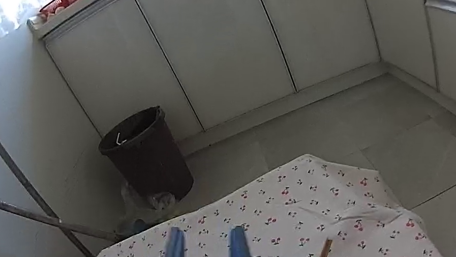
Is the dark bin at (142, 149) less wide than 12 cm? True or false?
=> false
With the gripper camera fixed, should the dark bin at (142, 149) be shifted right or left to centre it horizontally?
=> right
